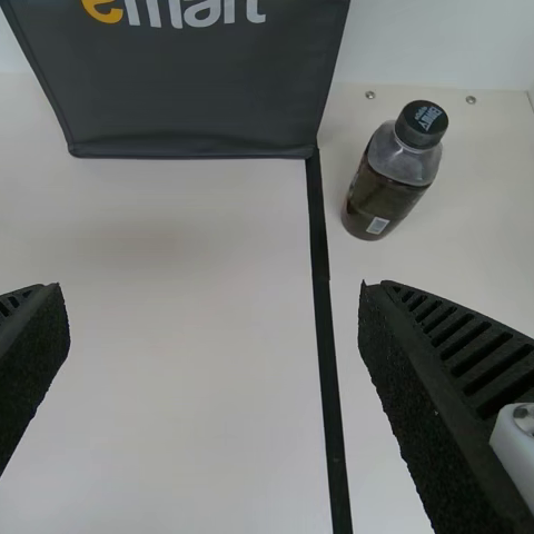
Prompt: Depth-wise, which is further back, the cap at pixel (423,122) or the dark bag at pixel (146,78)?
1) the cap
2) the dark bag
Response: 2

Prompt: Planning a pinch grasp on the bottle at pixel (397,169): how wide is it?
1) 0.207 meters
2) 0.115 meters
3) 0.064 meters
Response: 3

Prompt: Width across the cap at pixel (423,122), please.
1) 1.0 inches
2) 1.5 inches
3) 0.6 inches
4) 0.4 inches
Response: 2

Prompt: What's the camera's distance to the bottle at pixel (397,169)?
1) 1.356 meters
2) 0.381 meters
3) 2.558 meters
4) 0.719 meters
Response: 2

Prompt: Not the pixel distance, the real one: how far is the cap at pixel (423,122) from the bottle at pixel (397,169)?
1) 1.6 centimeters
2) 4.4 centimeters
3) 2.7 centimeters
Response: 2

